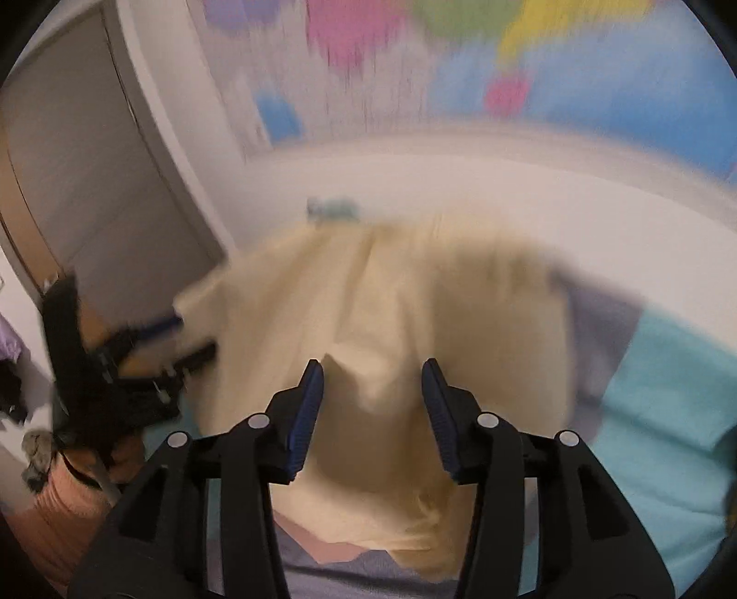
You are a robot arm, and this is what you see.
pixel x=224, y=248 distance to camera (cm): 111.1
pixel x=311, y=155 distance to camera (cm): 32.5
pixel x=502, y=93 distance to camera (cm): 12.6
